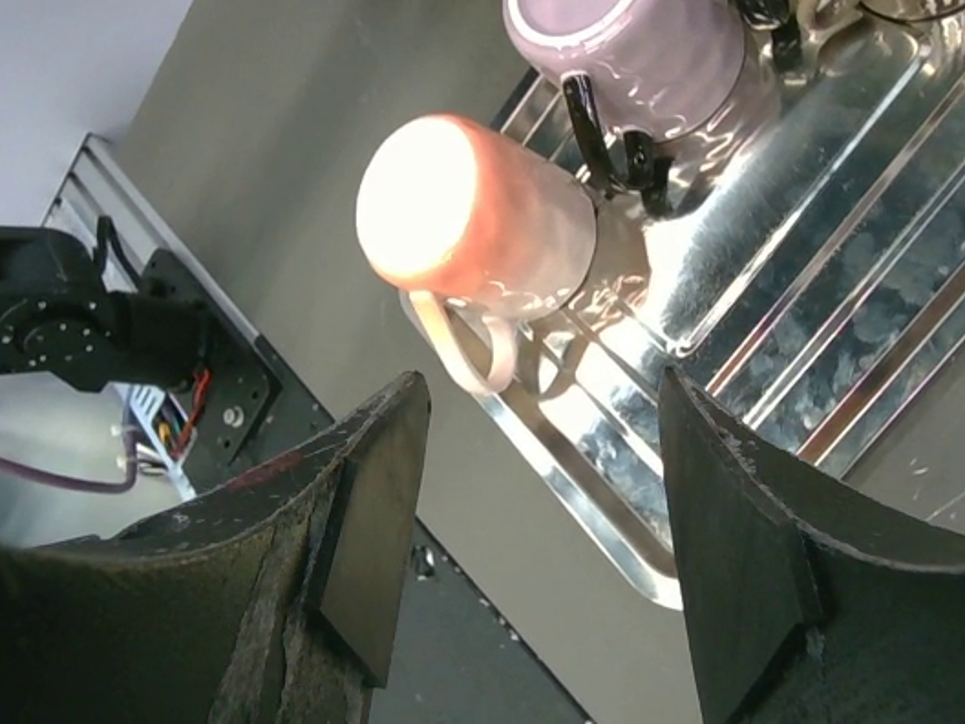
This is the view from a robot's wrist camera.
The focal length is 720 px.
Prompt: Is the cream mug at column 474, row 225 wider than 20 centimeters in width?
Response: No.

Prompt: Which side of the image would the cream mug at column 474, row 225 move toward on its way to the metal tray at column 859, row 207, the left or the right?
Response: Right.

